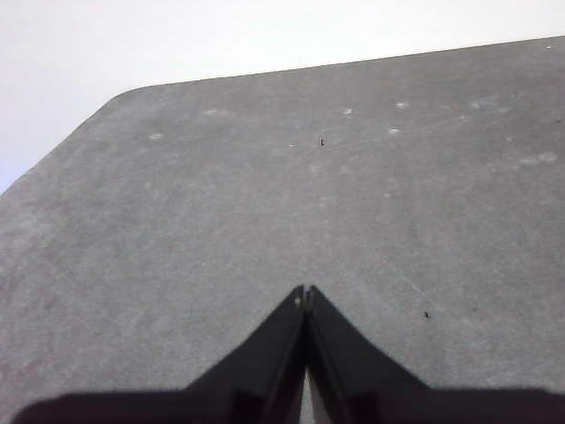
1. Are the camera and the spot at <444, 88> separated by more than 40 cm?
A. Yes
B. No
A. Yes
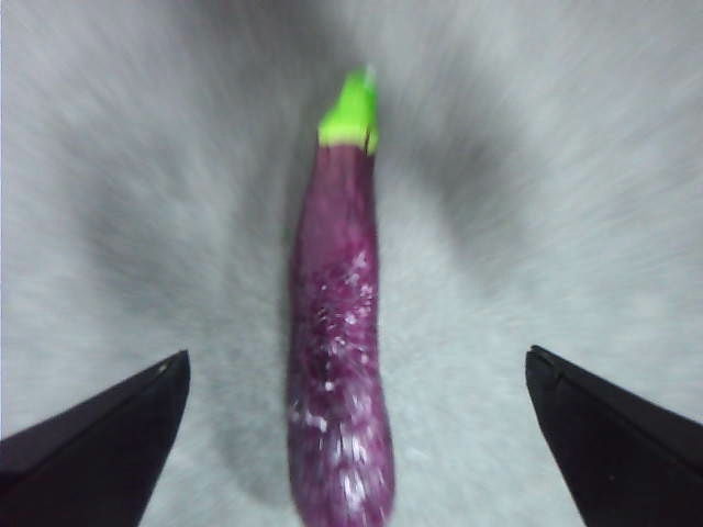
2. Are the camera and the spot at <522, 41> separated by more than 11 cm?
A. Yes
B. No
A. Yes
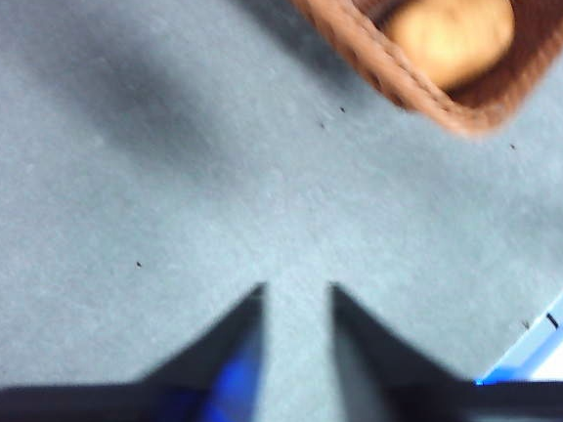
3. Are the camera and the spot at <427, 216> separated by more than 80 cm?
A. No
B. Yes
A. No
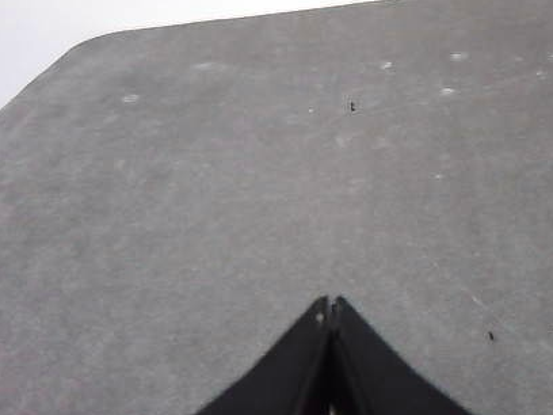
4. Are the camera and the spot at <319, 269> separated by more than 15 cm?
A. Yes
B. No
A. Yes
